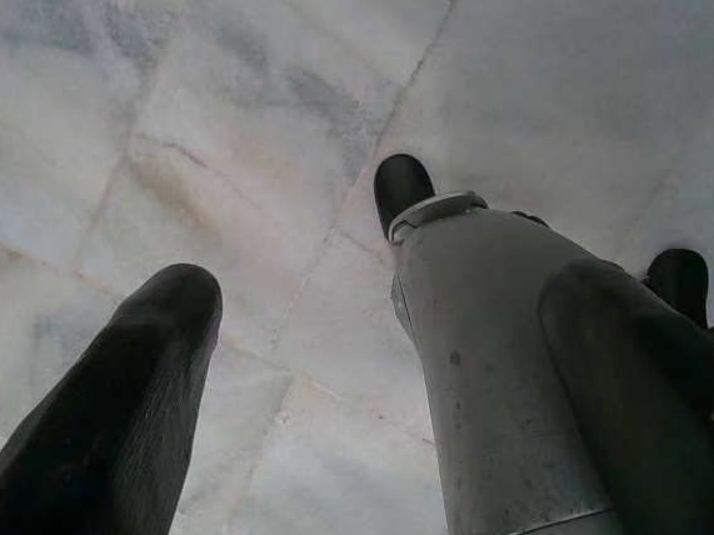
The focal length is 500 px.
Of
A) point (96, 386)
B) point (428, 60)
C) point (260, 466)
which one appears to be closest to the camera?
point (96, 386)

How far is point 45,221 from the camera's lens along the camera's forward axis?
1.955 ft

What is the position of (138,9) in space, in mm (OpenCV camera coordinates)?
(-246, -290, 557)

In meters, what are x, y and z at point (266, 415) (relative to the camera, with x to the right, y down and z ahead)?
(-0.114, 0.190, 0.641)

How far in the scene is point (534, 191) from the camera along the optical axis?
58.7 centimetres

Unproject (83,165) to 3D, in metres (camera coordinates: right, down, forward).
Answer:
(-0.323, -0.120, 0.585)

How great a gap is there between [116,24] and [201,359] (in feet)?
1.992

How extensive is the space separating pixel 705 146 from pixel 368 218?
0.396m

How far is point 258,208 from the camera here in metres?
0.587

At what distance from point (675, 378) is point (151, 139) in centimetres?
60.5

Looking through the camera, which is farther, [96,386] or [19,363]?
[19,363]

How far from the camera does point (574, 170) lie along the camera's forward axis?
0.586m

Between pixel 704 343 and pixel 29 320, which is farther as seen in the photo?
pixel 29 320

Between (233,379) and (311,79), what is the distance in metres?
0.374

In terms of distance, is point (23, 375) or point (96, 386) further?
point (23, 375)

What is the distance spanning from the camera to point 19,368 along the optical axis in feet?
2.053

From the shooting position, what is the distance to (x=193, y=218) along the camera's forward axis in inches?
23.25

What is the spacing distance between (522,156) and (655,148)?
156mm

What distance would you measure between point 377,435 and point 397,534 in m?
0.150

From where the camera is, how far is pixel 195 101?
0.571m

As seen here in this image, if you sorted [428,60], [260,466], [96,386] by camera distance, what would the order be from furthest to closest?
[260,466] > [428,60] > [96,386]

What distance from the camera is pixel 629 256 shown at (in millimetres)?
606

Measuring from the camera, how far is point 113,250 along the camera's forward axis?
0.599m
